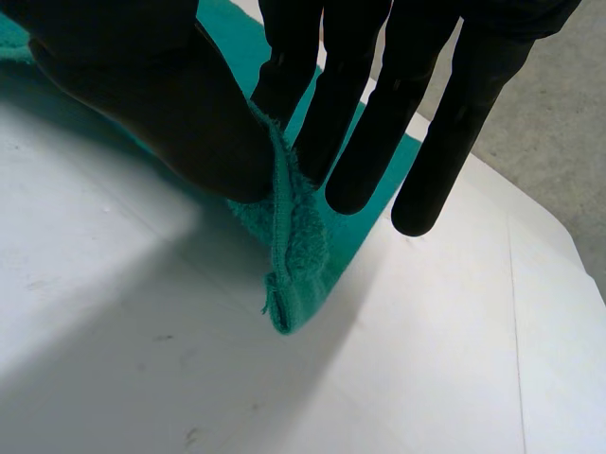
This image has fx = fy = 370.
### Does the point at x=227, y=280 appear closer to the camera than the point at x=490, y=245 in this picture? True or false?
True

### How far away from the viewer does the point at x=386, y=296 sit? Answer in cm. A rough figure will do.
22 cm

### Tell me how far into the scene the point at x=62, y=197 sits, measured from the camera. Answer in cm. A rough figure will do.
15 cm

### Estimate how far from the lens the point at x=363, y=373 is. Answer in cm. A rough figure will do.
17 cm

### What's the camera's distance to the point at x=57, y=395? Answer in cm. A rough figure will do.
11 cm

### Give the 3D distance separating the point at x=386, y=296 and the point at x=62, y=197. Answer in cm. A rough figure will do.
17 cm

